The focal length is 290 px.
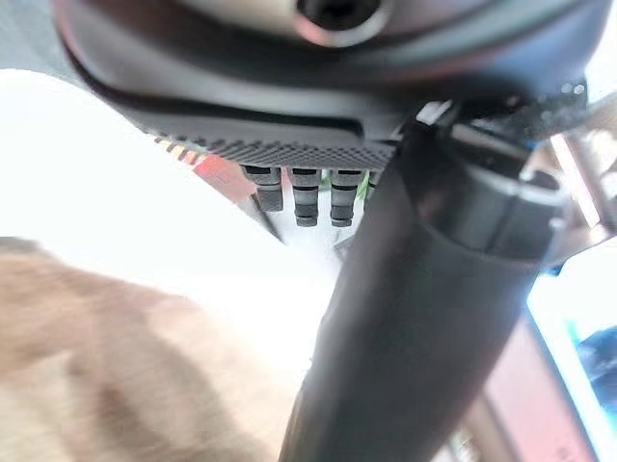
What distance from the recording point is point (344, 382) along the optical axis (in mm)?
67

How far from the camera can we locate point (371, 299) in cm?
6.1

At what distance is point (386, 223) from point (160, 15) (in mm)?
48

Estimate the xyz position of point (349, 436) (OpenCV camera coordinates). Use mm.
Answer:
(7, 46, 71)

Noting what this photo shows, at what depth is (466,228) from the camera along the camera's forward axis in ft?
0.161

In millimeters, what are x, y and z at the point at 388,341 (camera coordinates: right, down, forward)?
(14, 20, 60)

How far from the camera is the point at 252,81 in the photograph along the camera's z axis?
47mm

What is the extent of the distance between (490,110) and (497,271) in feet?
0.095

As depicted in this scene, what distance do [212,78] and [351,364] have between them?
62 millimetres

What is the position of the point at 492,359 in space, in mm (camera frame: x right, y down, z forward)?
(36, 24, 62)

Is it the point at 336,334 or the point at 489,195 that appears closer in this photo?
the point at 489,195

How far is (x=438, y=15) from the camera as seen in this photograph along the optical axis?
0.133ft

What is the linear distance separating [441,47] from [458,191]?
2.1cm

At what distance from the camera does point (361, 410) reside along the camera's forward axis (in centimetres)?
6.7

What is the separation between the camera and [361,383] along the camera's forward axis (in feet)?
0.214

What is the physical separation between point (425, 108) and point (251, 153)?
0.135ft

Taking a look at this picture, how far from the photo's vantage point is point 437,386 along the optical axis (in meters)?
0.062

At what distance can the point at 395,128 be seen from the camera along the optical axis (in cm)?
5.7

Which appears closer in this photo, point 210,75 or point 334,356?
point 210,75
